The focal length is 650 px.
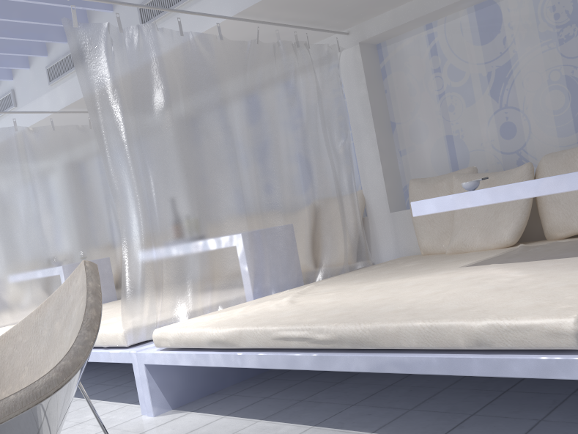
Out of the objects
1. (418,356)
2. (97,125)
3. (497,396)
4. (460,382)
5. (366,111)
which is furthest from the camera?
(366,111)

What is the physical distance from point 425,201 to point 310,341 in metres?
0.89

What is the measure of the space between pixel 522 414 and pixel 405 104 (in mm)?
2747

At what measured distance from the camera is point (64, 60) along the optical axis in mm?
5180

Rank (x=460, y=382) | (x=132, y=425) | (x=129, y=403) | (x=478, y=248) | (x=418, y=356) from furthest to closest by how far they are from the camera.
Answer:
1. (x=478, y=248)
2. (x=129, y=403)
3. (x=132, y=425)
4. (x=460, y=382)
5. (x=418, y=356)

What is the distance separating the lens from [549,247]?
3.12m

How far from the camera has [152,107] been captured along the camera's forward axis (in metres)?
3.27

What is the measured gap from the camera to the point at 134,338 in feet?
10.1

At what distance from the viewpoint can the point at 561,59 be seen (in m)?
3.67

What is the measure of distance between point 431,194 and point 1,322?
3175 mm

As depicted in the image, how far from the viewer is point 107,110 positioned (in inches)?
122

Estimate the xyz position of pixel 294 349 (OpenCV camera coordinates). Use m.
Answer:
(0.02, 0.48, 2.38)

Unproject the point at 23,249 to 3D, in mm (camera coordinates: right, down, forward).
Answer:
(-1983, 244, 4961)

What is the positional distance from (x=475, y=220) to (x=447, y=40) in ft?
4.10

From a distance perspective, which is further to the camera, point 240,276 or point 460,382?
point 240,276

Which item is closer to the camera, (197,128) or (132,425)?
(132,425)

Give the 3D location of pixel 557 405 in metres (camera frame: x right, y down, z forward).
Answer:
(0.89, 0.63, 2.12)

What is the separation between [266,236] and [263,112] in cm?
73

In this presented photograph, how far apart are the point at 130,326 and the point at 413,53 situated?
8.52 ft

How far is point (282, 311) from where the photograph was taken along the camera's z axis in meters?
2.68

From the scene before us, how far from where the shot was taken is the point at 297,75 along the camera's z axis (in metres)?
3.99

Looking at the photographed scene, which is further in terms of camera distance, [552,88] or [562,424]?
[552,88]

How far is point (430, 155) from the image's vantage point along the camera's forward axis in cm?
436
